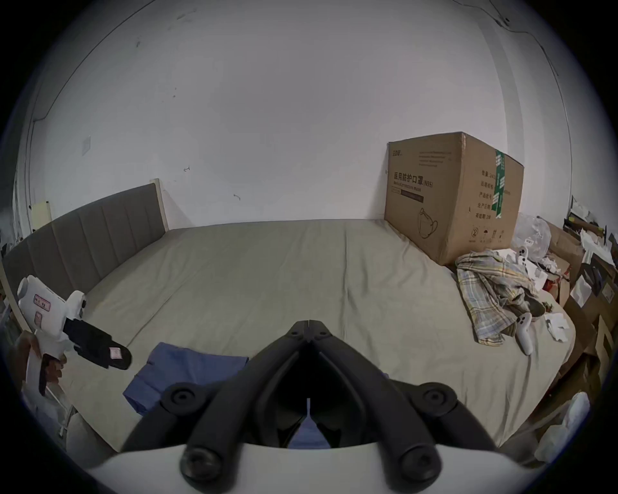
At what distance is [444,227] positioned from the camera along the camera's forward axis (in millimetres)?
558

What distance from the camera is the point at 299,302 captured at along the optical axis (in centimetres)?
44.3

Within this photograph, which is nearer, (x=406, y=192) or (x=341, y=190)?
(x=406, y=192)

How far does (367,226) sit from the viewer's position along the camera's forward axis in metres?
0.974

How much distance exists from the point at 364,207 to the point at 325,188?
0.274 m

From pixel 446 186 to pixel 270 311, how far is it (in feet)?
2.339

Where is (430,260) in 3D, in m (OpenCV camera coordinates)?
(0.478, 0.051, 0.615)

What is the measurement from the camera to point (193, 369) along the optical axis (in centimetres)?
24.2

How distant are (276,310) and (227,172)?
905mm

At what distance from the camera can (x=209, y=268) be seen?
590mm

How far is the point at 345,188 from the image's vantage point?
3.405ft

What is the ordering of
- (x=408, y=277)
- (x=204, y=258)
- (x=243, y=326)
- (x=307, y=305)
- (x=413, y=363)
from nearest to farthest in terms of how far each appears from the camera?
1. (x=413, y=363)
2. (x=243, y=326)
3. (x=307, y=305)
4. (x=408, y=277)
5. (x=204, y=258)

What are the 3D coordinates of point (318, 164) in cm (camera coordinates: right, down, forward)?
(5.6, -47.4, 97.2)

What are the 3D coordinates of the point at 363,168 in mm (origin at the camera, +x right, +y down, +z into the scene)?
(322, -469, 986)

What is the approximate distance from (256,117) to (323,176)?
20.62 inches

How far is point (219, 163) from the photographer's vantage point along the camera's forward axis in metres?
0.935

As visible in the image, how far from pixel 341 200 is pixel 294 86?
743 millimetres

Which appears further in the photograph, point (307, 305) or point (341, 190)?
point (341, 190)

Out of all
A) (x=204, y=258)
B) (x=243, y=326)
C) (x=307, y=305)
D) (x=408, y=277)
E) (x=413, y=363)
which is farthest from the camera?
(x=204, y=258)

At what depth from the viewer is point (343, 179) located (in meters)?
1.016

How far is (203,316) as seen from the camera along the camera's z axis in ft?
1.246

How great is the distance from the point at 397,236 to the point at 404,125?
708 millimetres

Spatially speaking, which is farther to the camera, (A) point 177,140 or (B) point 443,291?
(A) point 177,140
